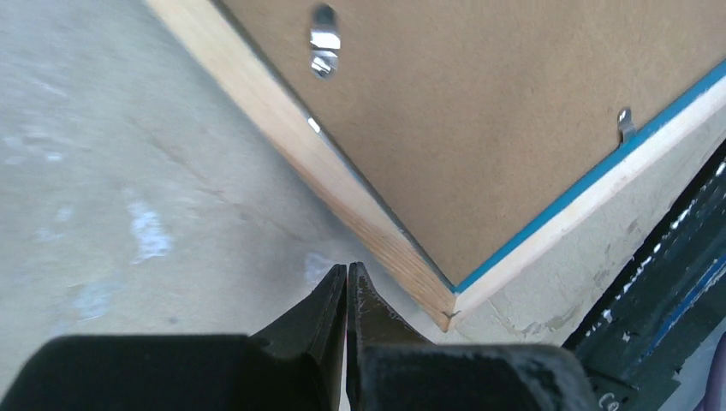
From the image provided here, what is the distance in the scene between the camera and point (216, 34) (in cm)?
10.7

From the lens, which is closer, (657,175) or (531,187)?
(531,187)

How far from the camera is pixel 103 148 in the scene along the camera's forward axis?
0.12m

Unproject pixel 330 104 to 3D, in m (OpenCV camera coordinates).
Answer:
(-0.014, -0.037, 0.129)

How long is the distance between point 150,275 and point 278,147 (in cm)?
7.8

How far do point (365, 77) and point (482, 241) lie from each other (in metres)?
0.09

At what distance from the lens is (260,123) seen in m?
0.12

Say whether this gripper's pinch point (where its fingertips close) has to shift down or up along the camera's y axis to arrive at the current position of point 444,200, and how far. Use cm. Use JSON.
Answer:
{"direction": "up", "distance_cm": 2.9}

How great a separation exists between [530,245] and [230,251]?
135mm

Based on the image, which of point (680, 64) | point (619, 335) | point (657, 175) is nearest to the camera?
point (680, 64)

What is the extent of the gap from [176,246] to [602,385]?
0.937ft

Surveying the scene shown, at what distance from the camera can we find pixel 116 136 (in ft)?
0.41

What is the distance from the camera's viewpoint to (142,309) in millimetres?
150

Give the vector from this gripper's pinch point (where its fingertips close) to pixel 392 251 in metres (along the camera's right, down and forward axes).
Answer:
(0.017, -0.008, 0.002)

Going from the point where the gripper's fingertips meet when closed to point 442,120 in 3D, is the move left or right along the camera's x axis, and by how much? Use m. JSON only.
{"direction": "right", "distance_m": 0.036}

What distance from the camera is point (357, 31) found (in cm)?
12.4

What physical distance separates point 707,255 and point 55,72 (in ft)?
1.16

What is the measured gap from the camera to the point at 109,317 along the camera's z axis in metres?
0.15

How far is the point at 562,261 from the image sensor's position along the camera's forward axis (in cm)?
21.1

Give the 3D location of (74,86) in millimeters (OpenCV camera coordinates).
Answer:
(-94, -39, 116)

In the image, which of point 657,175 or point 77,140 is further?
point 657,175

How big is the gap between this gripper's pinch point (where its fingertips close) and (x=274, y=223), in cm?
3.7

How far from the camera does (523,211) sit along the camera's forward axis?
0.17 meters

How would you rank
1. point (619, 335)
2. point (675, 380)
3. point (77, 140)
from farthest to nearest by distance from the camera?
point (675, 380)
point (619, 335)
point (77, 140)

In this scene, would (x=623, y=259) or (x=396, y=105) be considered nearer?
(x=396, y=105)

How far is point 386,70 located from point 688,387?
36.3cm

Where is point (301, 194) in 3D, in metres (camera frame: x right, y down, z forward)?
(-0.027, -0.006, 0.150)
